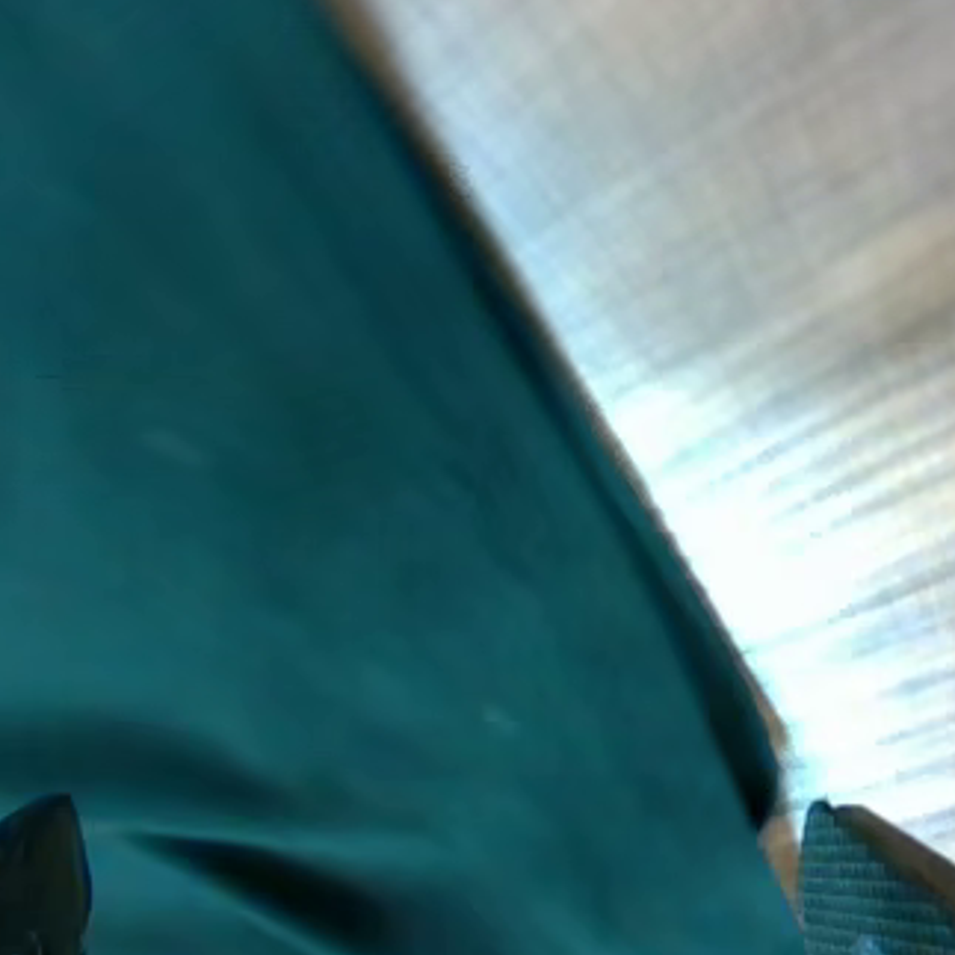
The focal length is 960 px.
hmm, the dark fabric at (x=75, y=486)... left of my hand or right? left
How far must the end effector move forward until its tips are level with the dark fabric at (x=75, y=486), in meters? 0.086 meters
